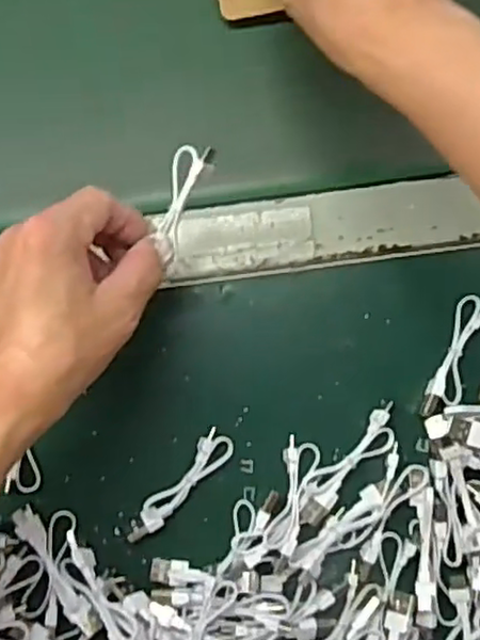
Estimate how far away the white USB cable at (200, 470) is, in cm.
40.9
